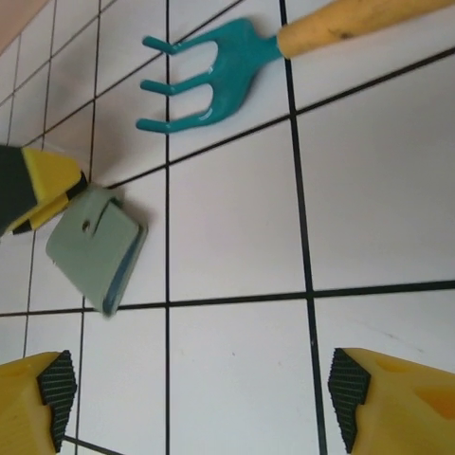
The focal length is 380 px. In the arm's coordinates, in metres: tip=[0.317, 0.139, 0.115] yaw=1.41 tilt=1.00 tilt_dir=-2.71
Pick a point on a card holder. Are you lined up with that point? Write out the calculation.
Card holder: at (94, 248)
Going straight down, the gripper lands at: (353, 357)
Offset right in the picture: about -0.180 m
Offset up in the picture: about 0.081 m
Picture right, in the arm's axes = (cos(yaw), sin(yaw)) = (cos(1.41), sin(1.41)) = (0.160, 0.987)
Picture up, in the arm's axes = (-sin(yaw), cos(yaw)) = (-0.987, 0.160)
Move = offset right * picture right + offset up * picture up = -0.180 * (0.160, 0.987) + 0.081 * (-0.987, 0.160) = (-0.109, -0.165) m
Goal = tip + move = (0.317, 0.139) + (-0.109, -0.165) = (0.208, -0.026) m
Distance to move = sqrt((-0.109)^2 + (-0.165)^2) = 0.198 m
Lined up (within 0.02 m)? 0.198 >= 0.02, so no
